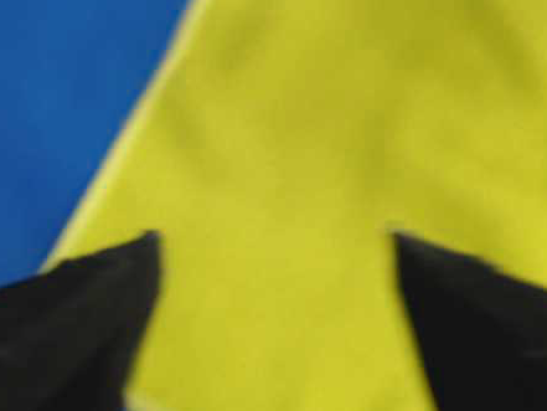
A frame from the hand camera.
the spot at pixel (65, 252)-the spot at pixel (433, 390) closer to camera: The spot at pixel (433, 390)
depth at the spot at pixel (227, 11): 37.6cm
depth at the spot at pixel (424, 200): 31.9cm
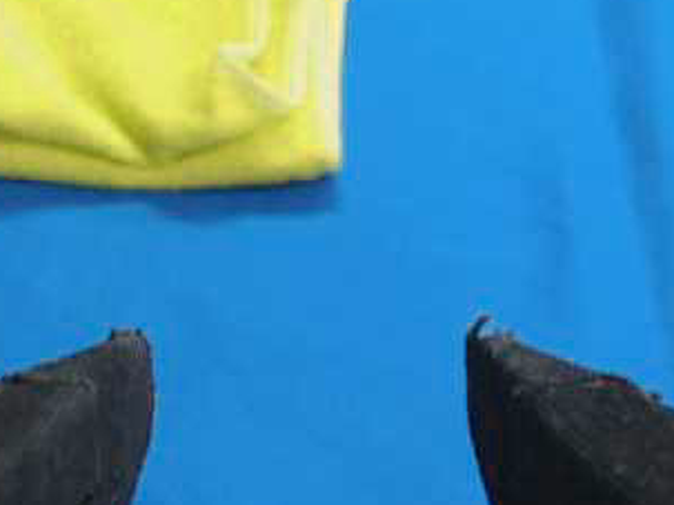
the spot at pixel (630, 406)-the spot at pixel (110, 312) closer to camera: The spot at pixel (630, 406)
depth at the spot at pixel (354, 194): 40.0cm
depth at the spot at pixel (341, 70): 42.9cm
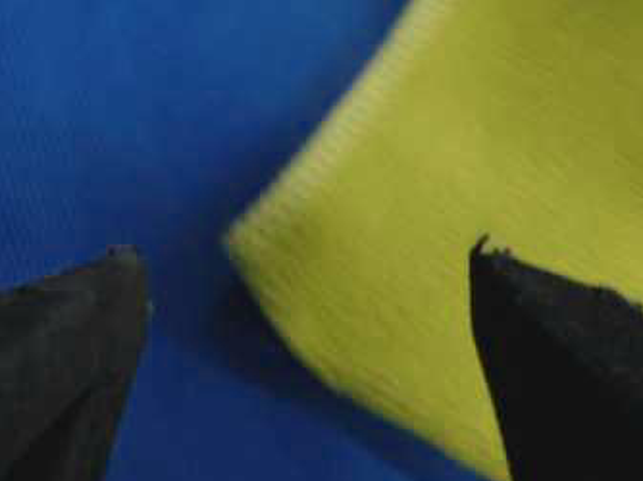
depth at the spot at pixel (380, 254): 20.0cm
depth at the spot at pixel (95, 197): 20.7cm
